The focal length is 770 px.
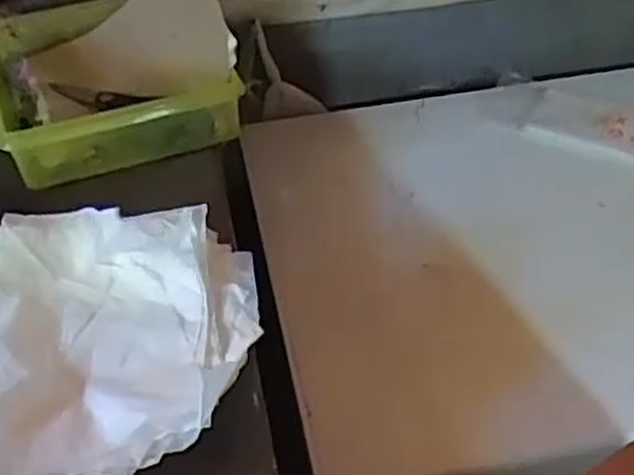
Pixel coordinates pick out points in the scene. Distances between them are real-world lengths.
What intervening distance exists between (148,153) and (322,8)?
0.33 meters

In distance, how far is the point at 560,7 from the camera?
1.04 metres

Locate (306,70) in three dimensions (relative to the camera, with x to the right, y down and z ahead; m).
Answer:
(-0.013, -0.219, 1.017)

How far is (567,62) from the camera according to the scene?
3.552 ft

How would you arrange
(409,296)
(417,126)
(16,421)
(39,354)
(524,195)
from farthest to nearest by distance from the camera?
(417,126) > (524,195) > (409,296) > (39,354) > (16,421)

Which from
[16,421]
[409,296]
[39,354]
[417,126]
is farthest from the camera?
[417,126]

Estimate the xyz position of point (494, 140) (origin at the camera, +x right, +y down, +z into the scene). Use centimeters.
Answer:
(21.7, -11.8, 93.8)

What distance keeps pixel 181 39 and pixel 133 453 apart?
53.8cm

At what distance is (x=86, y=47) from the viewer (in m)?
0.86

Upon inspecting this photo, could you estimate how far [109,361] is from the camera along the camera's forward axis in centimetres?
56.1

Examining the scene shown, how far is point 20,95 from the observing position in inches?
35.06

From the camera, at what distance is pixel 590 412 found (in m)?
0.67

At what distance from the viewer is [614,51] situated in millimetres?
1082

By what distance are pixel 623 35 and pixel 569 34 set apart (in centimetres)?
8.0

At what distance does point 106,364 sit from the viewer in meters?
0.56

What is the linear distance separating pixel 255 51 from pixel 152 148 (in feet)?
0.86

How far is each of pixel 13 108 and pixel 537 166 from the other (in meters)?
0.60

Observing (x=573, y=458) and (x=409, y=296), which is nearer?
(x=573, y=458)

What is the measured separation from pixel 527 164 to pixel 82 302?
0.54 meters

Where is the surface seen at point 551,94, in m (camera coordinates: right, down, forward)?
(0.309, -0.187, 1.010)

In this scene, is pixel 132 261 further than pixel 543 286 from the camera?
No

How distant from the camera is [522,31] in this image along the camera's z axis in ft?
3.43
